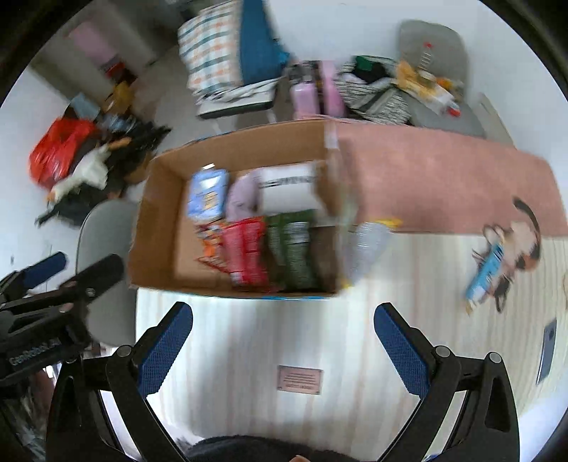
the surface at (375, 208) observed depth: 35.1 cm
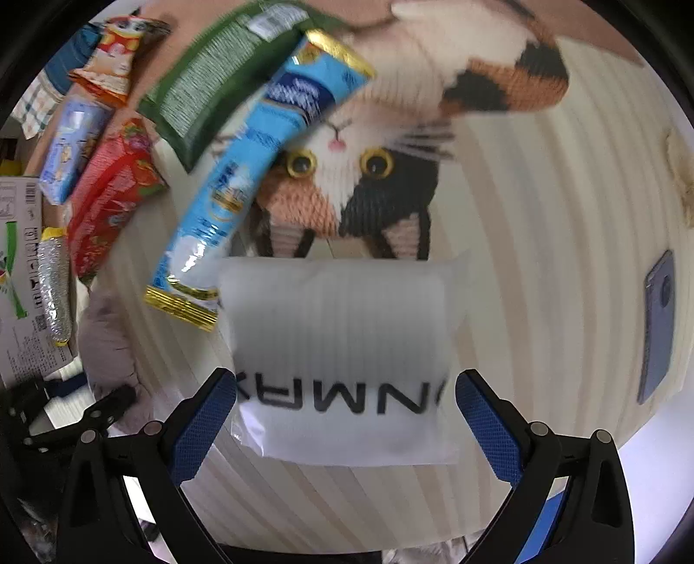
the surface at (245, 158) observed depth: 12.9 cm
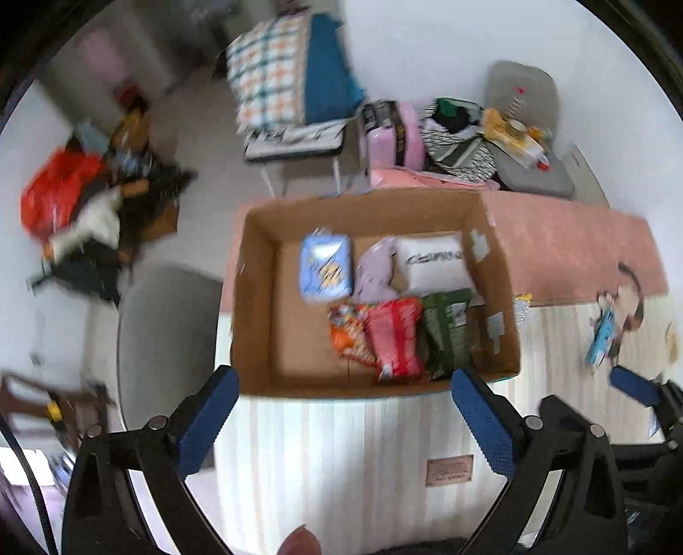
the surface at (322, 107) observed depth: 81.5 cm
